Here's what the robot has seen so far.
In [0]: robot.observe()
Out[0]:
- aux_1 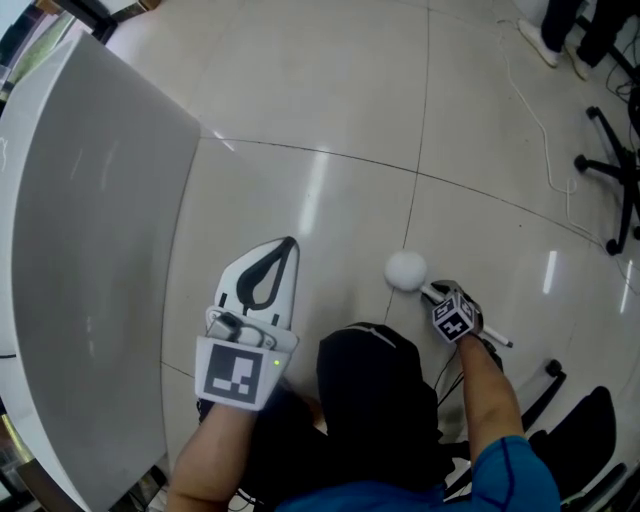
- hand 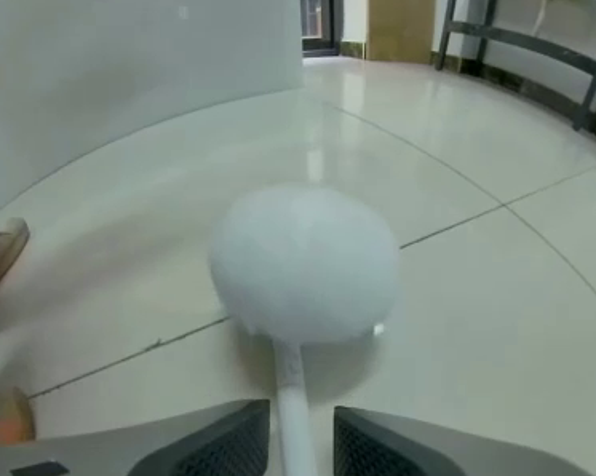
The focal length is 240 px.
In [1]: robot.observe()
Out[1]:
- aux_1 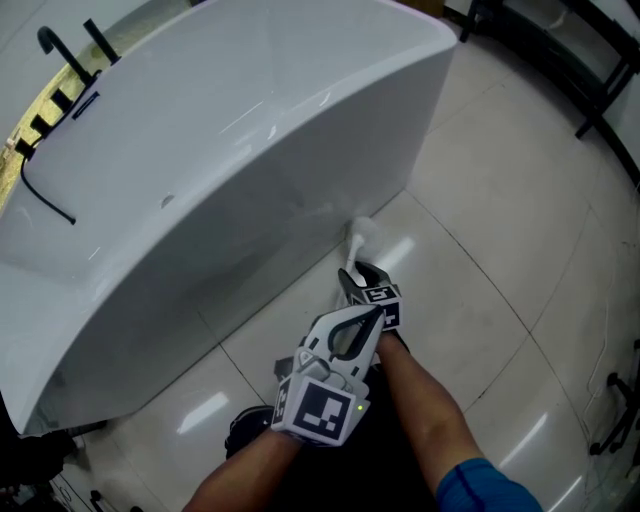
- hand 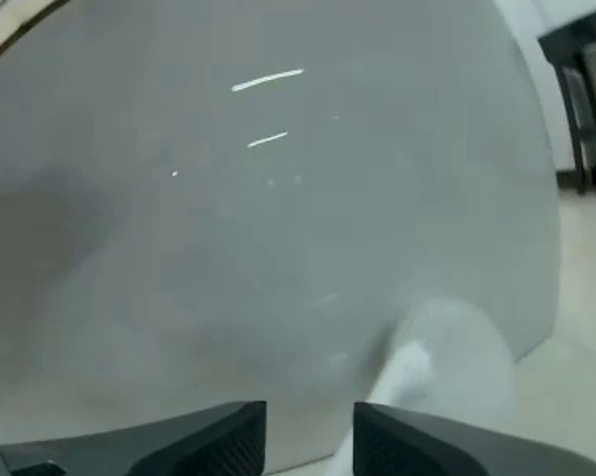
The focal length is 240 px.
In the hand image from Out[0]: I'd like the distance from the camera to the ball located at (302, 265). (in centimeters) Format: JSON {"estimate_cm": 11.3}
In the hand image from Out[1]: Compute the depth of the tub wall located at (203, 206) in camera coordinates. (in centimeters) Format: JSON {"estimate_cm": 17.6}
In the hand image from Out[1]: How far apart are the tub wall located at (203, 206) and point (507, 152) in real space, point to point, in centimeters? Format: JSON {"estimate_cm": 32.9}
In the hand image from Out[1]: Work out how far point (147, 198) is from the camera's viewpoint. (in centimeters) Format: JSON {"estimate_cm": 16.8}
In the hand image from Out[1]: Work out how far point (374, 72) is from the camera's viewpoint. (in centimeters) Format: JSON {"estimate_cm": 19.6}
